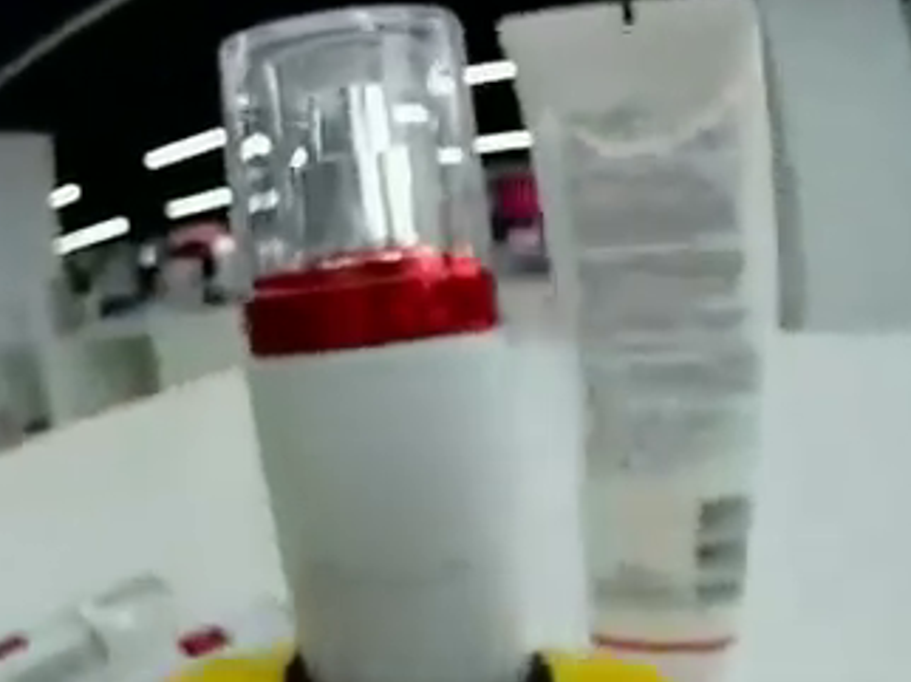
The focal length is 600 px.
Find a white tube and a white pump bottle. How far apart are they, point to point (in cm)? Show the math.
White tube: at (649, 321), depth ~ 12.0 cm
White pump bottle: at (374, 479), depth ~ 8.4 cm
Gap across the image ~ 6.1 cm
Depth gap = 12.0 - 8.4 = 3.6 cm
Straight-line distance = sqrt(gap across the image**2 + depth gap**2) = sqrt(6.1**2 + 3.6**2) = 7.1 cm
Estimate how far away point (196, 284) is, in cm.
489.7
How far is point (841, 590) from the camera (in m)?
0.191
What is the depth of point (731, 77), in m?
0.106
